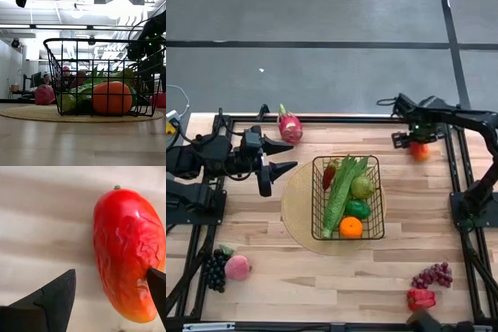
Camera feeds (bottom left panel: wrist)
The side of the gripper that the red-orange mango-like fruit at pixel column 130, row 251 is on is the right.
